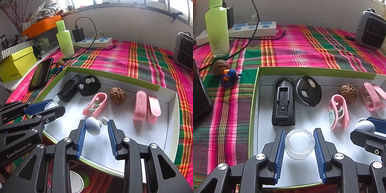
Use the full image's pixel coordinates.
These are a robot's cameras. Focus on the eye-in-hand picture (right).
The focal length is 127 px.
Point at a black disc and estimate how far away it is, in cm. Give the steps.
Position in the image: (309, 93)
Endpoints: (298, 79), (319, 102)
Span in the image = sqrt((319 - 298)^2 + (102 - 79)^2) = 31 px
True span: about 4.1 cm
Distance from the camera = focal length * true span / span in the image = 127 * 4.1 / 31 = 16.8 cm
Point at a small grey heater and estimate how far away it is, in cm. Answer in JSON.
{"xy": [370, 29], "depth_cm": 32.3}
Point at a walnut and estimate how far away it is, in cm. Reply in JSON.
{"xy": [346, 93], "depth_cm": 17.2}
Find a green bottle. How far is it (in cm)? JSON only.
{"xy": [217, 26], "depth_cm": 18.3}
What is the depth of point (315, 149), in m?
0.105
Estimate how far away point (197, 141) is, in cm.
11.6
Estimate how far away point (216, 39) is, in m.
0.201
